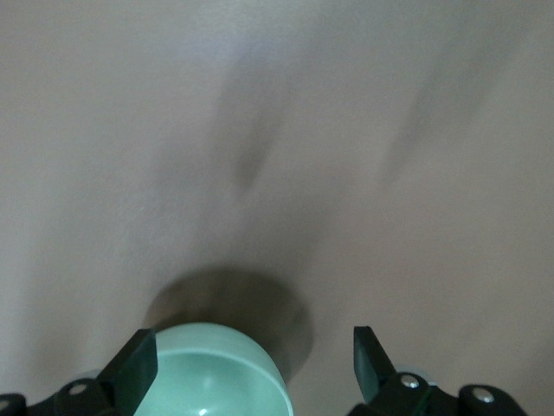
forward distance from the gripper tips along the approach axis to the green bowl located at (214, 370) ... 0.083 m
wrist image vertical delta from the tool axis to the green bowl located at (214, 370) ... 0.073 m down
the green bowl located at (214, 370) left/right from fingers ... 0.038 m to the left
